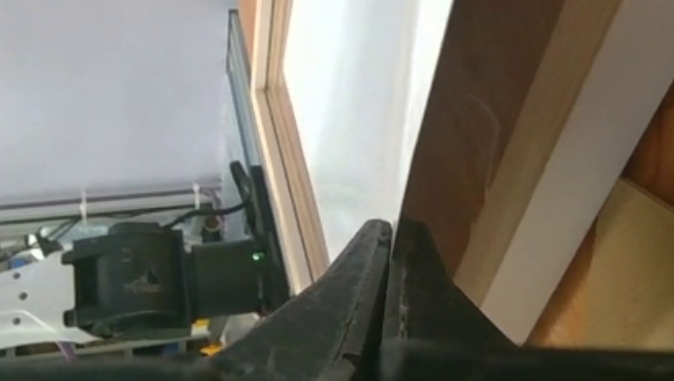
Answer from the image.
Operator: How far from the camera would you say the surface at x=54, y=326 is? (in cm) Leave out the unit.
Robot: 53.8
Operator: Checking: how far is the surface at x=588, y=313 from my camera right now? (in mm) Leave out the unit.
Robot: 168
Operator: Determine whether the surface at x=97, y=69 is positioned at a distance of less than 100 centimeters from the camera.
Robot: yes
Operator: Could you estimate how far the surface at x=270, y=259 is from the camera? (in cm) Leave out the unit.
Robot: 59.1
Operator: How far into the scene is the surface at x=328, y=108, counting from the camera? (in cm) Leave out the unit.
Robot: 39.5
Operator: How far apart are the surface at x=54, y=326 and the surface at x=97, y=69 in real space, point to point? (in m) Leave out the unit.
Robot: 0.354
